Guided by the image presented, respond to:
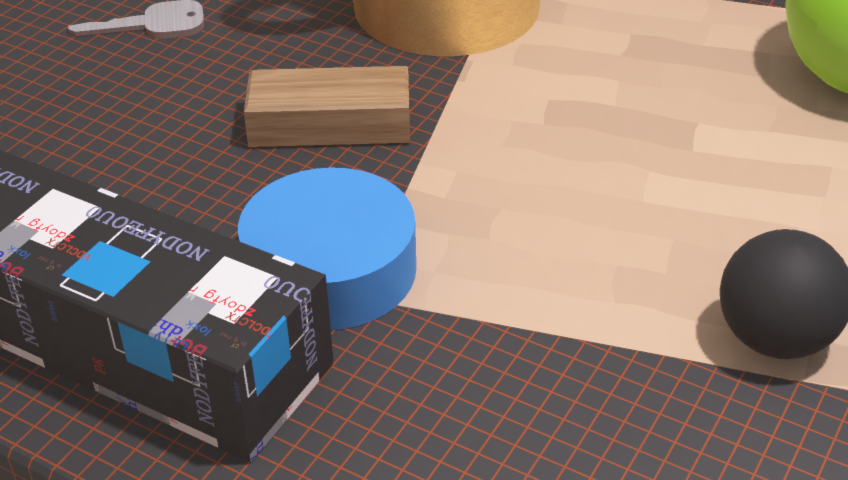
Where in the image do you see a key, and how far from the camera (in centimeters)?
(153, 21), 55.3 centimeters

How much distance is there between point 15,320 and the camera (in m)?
0.396

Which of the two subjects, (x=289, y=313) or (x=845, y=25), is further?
(x=845, y=25)

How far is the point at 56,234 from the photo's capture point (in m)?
0.393

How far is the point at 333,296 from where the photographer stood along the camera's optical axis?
406 millimetres

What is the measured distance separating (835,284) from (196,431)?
193 mm

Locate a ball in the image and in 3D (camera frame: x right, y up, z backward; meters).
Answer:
[785, 294], at (0.106, -0.016, -0.378)

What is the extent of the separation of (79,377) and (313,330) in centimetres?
7.6

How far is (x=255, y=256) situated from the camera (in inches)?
15.14

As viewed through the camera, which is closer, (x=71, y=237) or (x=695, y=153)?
(x=71, y=237)

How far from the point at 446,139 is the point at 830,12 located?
148 mm

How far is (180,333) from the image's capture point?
361 millimetres

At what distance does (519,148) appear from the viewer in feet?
1.597

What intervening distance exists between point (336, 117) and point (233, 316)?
13.5 centimetres

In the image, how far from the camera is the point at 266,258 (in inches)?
15.11

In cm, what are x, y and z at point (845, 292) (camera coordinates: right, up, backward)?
(12.5, -1.6, -38.2)

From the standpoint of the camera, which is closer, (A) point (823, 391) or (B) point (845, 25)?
(A) point (823, 391)

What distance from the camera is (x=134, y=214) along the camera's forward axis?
40.0 centimetres

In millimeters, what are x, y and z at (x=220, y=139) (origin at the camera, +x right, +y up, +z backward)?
(-78, 38, -494)
